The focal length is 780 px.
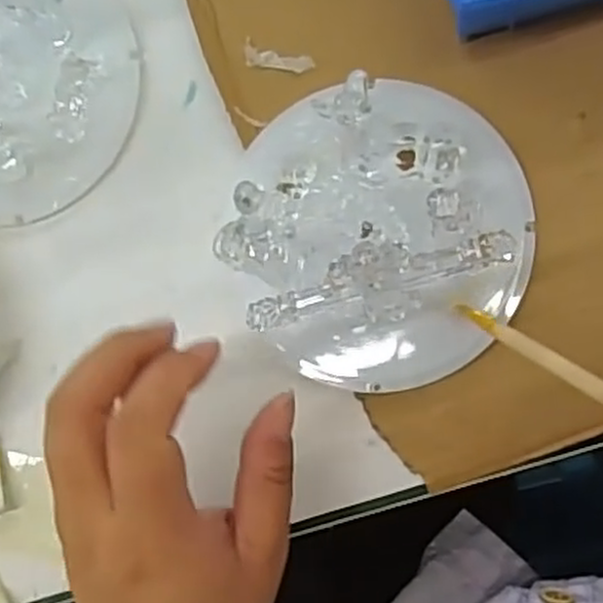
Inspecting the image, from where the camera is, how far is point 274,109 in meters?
0.344

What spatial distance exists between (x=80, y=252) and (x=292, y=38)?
13.8 centimetres

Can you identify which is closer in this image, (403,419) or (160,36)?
(403,419)

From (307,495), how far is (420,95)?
0.174 m

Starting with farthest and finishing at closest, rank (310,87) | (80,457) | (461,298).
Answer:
(310,87), (461,298), (80,457)

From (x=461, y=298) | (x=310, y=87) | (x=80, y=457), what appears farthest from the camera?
(x=310, y=87)

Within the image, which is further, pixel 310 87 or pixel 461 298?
pixel 310 87

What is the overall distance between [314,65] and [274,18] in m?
0.030

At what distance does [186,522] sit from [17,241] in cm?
18.1

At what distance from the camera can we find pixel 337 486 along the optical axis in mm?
328

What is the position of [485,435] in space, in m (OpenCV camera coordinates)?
(0.076, 0.056, 0.318)

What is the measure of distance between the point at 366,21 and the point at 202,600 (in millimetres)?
246

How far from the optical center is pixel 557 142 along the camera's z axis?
1.070 feet

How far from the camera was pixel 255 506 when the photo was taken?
0.859 ft

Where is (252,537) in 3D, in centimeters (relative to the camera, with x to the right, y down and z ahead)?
(-1.6, 7.9, 26.1)

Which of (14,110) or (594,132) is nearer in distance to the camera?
(594,132)

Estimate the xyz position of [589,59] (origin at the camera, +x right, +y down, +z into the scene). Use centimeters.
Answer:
(12.2, -10.2, 32.3)

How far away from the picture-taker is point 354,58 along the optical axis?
0.342 metres

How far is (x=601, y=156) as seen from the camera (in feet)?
1.058

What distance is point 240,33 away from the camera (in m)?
0.351

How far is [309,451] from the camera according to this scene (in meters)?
0.330

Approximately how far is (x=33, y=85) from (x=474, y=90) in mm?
198

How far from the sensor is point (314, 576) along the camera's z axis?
0.466m
